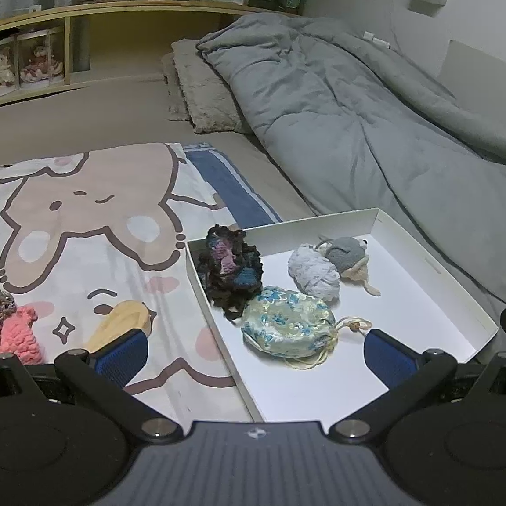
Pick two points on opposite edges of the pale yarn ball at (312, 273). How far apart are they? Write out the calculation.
Real span: about 7.7 cm
Edge pixels: (291, 255), (338, 295)
Span in pixels = sqrt((338 - 291)^2 + (295 - 255)^2) = 62 px
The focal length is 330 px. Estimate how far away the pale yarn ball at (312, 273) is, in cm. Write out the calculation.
Distance = focal length * real span / span in pixels = 330 * 7.7 / 62 = 41.0 cm
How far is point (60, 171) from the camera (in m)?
0.52
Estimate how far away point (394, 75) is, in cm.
69.4
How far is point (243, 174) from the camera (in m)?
0.65
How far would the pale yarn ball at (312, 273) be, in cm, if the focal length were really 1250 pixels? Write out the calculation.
Distance = focal length * real span / span in pixels = 1250 * 7.7 / 62 = 155.2 cm
